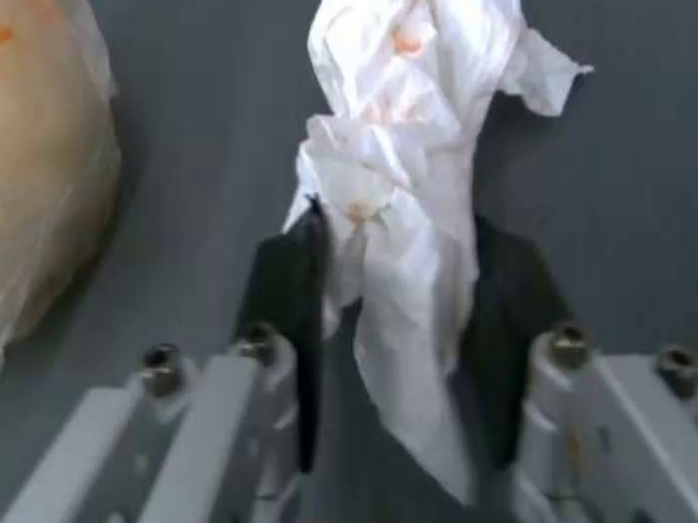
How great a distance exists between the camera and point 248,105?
0.488ft

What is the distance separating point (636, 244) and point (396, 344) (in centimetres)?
7.0

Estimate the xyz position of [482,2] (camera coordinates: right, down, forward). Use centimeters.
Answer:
(3.2, -4.7, 11.6)

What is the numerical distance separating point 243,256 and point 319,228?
33 millimetres

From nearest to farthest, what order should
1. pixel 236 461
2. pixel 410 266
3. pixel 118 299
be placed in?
pixel 236 461 < pixel 410 266 < pixel 118 299

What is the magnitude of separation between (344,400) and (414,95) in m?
0.056

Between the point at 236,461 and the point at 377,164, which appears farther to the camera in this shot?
the point at 377,164

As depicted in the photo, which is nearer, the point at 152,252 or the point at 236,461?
the point at 236,461

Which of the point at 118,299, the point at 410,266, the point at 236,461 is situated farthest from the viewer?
the point at 118,299

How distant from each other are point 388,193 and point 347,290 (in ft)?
0.062

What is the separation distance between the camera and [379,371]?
10.4 cm

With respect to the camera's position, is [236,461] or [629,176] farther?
[629,176]

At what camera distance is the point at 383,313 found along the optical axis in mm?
102

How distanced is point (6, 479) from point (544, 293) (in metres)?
0.128

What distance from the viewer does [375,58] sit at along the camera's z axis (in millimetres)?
114

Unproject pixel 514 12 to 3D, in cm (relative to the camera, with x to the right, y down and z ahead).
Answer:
(4.1, -4.6, 11.7)

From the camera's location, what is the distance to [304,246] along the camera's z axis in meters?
0.100

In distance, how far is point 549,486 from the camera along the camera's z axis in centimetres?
8.3

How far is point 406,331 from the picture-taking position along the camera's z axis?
0.329ft

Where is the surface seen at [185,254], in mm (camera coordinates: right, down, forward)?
(-45, -2, 133)

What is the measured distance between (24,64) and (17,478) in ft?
0.243

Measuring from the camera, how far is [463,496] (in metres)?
0.104

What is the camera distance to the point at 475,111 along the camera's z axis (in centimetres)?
11.7
